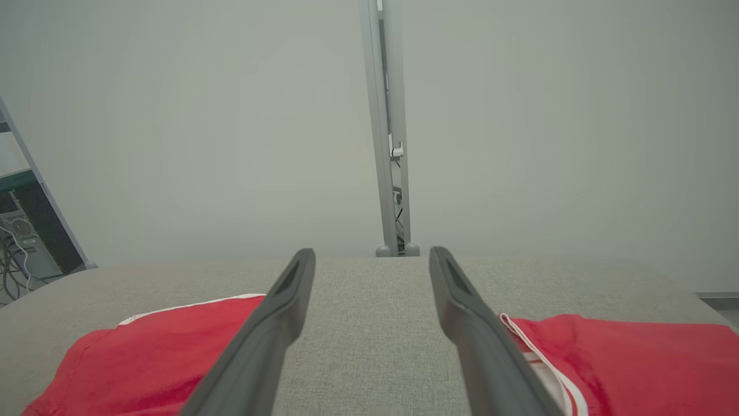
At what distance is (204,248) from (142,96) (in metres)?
0.416

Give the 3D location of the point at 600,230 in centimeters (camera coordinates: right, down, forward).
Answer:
(55.2, 0.0, 66.2)

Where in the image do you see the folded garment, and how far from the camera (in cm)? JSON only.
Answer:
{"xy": [145, 346], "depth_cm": 24.1}

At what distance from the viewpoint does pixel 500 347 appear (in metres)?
0.067

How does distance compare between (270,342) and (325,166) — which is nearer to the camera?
(270,342)

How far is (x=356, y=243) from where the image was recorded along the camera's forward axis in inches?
30.32

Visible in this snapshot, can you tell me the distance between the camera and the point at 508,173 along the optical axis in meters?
0.644

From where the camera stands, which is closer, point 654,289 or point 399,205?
point 654,289

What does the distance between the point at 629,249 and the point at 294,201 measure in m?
0.839

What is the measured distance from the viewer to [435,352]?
0.265 meters

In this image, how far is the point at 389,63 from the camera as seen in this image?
23.31 inches

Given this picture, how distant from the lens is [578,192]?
63.4cm

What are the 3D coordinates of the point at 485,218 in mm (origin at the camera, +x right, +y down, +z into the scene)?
(290, -29, 699)

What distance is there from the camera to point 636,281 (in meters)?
0.348

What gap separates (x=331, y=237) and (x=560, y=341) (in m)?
0.601

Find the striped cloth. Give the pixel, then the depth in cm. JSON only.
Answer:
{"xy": [629, 359], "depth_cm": 20.4}

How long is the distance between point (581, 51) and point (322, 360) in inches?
27.49

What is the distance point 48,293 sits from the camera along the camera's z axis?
483 mm

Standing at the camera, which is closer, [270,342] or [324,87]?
[270,342]
